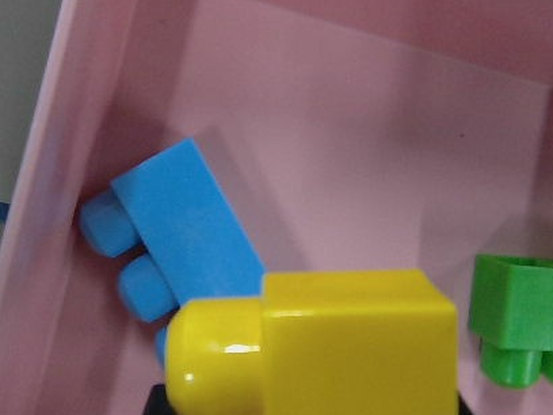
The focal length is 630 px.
camera-nearest of the spot at (325, 349) and the spot at (347, 41):
the spot at (325, 349)
the spot at (6, 204) depth:
27.8 cm
3D dist the spot at (153, 34) to the spot at (347, 41):
9.1 cm
distance from camera to the spot at (324, 243):
30.1 cm
